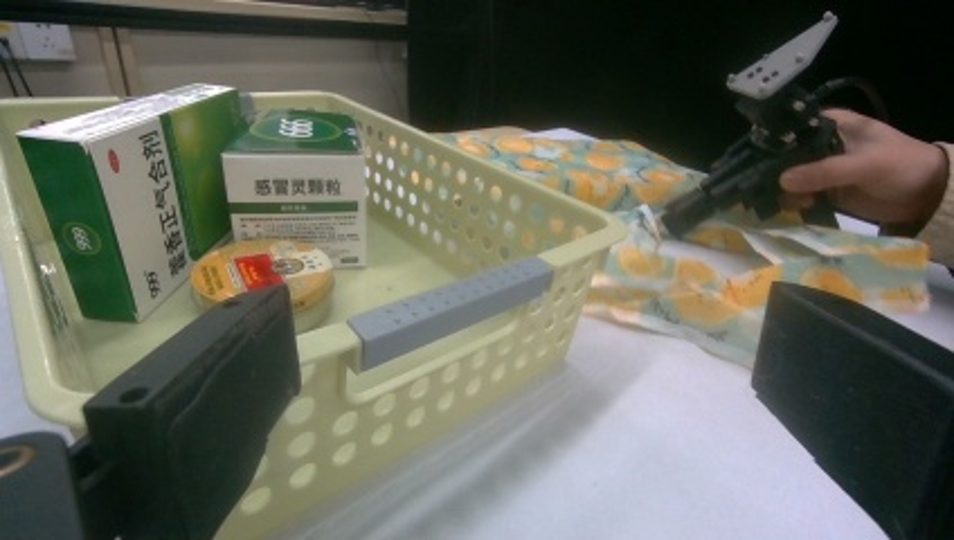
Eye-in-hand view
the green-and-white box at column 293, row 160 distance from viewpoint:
0.27 meters.
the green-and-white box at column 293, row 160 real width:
0.07 meters.
